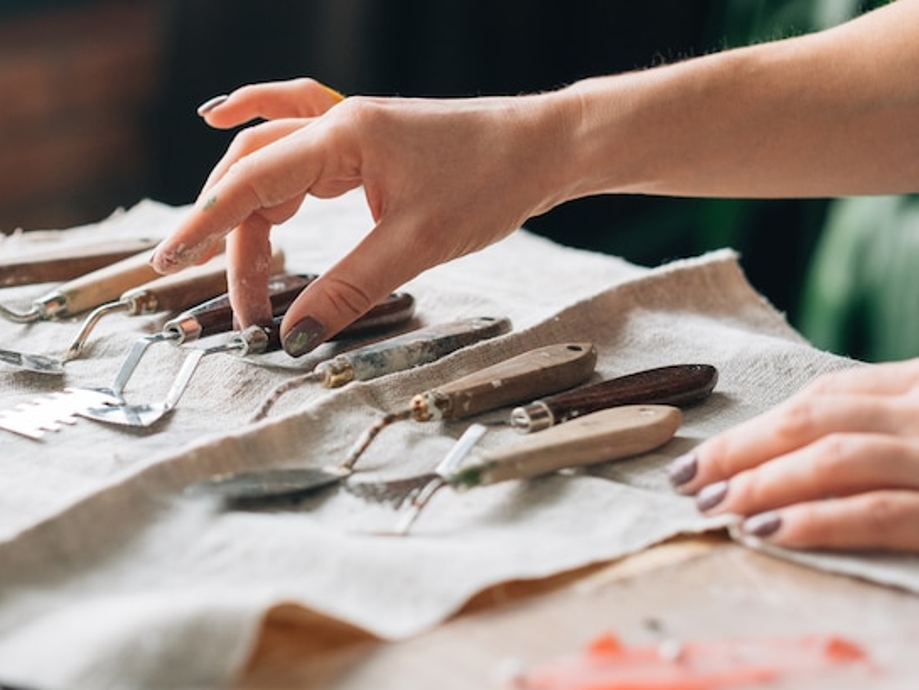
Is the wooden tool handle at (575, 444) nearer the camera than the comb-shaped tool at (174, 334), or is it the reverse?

The closer one is the wooden tool handle.

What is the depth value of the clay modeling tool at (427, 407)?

Estimated at 36.7 inches.

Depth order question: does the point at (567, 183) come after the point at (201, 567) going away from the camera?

Yes

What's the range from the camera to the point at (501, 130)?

About 40.1 inches from the camera.

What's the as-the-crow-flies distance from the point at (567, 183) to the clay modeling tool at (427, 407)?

Just about 6.4 inches.

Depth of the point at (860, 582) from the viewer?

Close to 32.3 inches.

